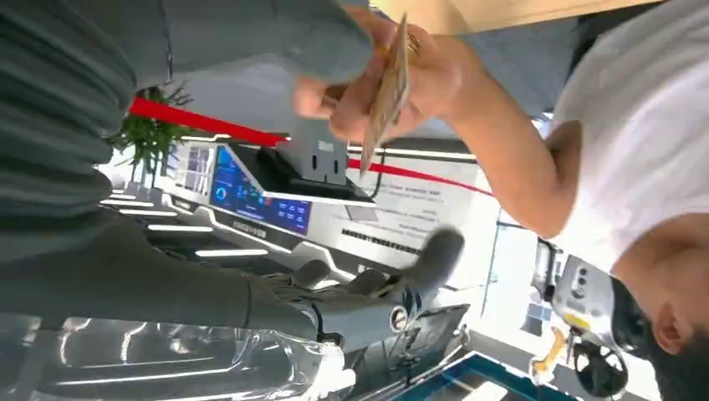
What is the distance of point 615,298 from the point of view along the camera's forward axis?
1377 millimetres

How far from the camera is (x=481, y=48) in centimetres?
220.2

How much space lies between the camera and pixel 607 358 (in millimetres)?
1499

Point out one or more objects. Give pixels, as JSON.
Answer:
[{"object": "card", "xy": [387, 88]}]

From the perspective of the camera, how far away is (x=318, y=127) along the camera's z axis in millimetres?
1229
